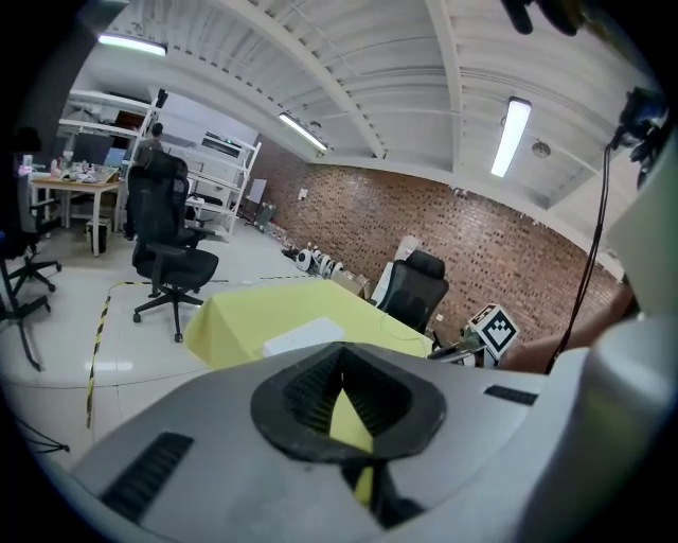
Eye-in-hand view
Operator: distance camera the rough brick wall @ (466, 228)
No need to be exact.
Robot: 2.0 meters.
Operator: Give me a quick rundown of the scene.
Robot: It's an indoor workspace with a white beamed ceiling, a brick wall and a glossy light floor. A table with a yellow cover sits just past the gripper, with black office chairs around the room. White shelving and a cluttered desk are at the back left.
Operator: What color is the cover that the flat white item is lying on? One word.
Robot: Yellow
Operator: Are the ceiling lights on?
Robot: Yes, they're lit.
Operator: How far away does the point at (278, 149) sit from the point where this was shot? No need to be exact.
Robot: 4.9 meters.
